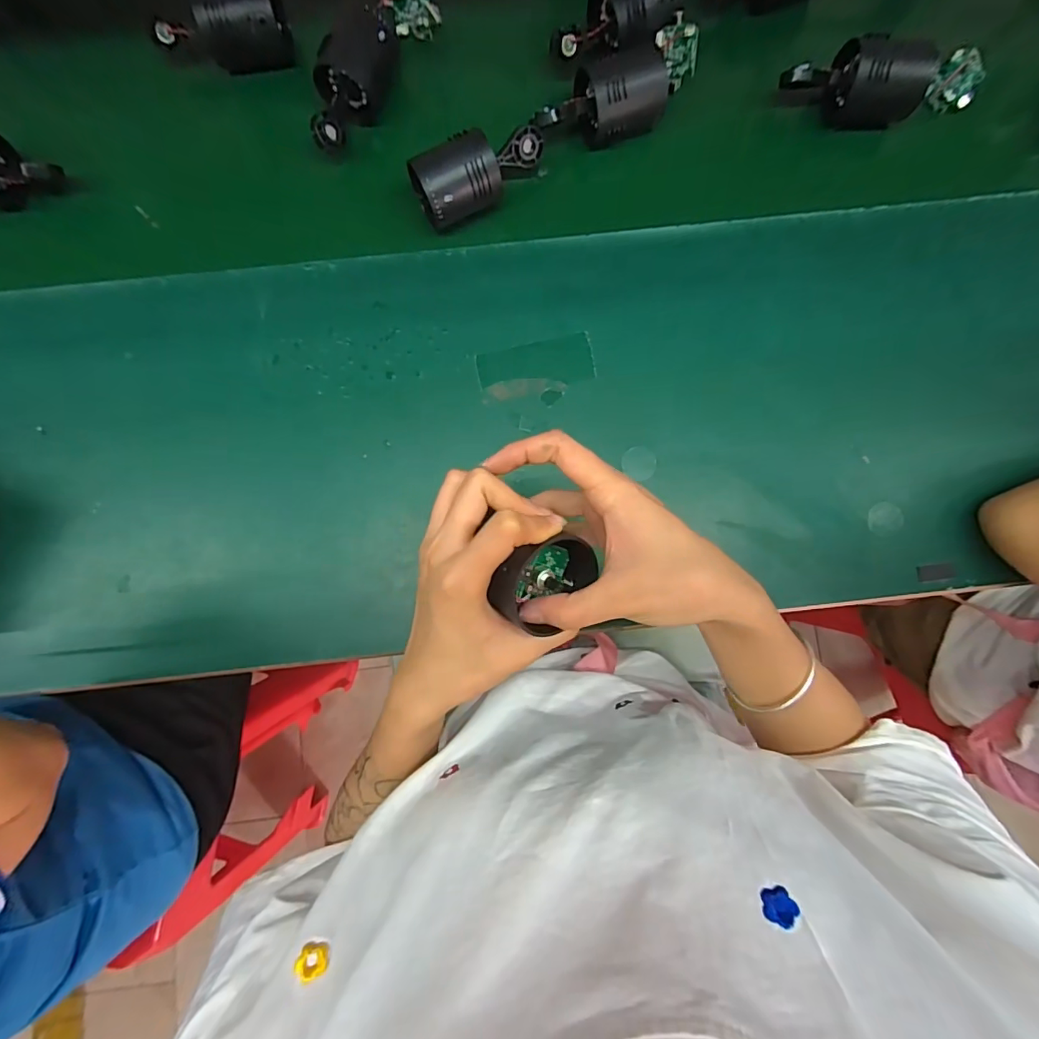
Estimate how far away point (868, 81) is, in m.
0.419
